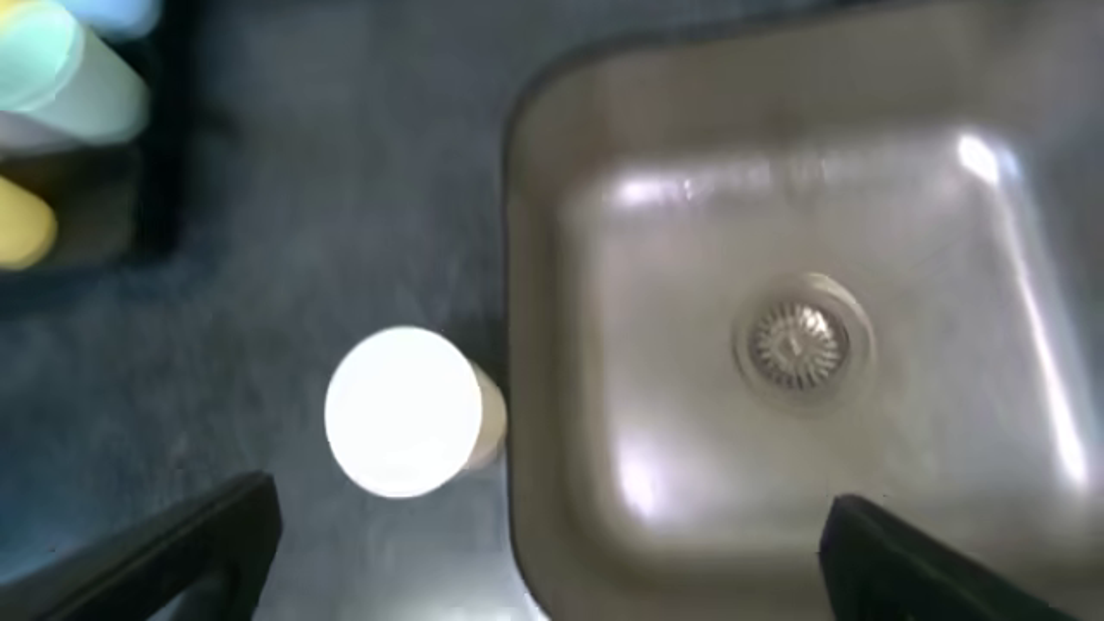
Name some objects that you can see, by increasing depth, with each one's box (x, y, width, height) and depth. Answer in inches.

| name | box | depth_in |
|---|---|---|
| white cup | [324, 326, 183, 173] | 9.8 |
| metal sink | [505, 0, 599, 621] | 13.7 |
| white cup | [0, 0, 148, 145] | 14.4 |

